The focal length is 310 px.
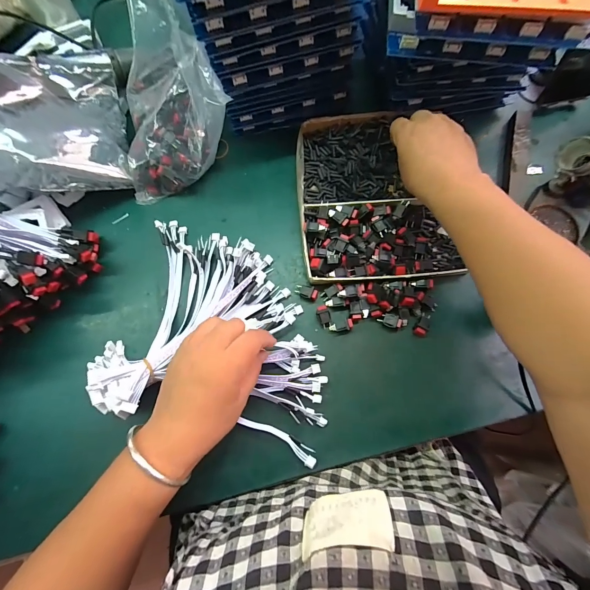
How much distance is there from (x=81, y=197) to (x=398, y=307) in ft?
1.336

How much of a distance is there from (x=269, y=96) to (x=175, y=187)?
0.513 feet

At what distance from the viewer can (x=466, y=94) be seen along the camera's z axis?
0.369 metres

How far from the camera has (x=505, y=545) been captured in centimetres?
18.4

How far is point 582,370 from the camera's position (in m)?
0.200

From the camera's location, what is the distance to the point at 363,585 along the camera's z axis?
0.173 m

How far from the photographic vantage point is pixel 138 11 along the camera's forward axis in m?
0.288

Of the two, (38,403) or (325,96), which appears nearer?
(38,403)

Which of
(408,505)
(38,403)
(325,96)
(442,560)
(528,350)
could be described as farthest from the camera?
(325,96)

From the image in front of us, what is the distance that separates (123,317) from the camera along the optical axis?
349 millimetres

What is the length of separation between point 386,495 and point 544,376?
0.142 meters

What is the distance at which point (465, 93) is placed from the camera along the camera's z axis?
0.367 metres

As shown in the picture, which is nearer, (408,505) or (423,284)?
(408,505)

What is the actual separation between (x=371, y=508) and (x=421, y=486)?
10.9 centimetres

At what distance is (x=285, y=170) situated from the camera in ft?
1.259

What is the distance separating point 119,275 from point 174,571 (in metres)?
0.290

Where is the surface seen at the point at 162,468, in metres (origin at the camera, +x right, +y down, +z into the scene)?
(-0.098, 0.128, 0.226)

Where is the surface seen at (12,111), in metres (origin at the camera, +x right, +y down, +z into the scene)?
(-0.297, -0.192, 0.321)

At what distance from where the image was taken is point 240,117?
0.374 meters

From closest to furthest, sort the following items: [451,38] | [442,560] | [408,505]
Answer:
[442,560], [408,505], [451,38]

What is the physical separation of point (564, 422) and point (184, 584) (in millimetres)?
268

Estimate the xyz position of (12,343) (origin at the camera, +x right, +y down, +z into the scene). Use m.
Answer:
(-0.313, 0.054, 0.338)

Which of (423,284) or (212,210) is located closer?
(423,284)
